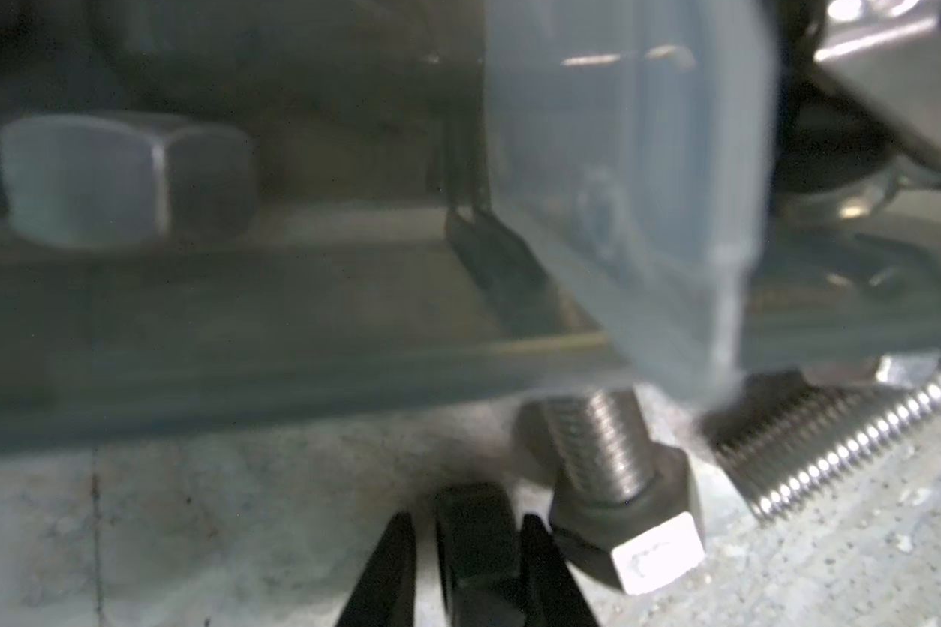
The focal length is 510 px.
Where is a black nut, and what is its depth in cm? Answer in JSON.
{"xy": [478, 544], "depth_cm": 8.8}
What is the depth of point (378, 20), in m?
0.07
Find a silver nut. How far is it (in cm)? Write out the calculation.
Location: (638, 544)
Edge pixels: (560, 547), (699, 504)
Apparent span = √((699 − 560)² + (547 − 504)²) = 145 px
Physical span ≈ 2.4 cm
Distance from the camera = focal length × physical span / apparent span = 510 × 2.4 / 145 = 8.4 cm
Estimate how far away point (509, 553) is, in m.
0.09
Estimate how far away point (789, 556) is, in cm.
11.7
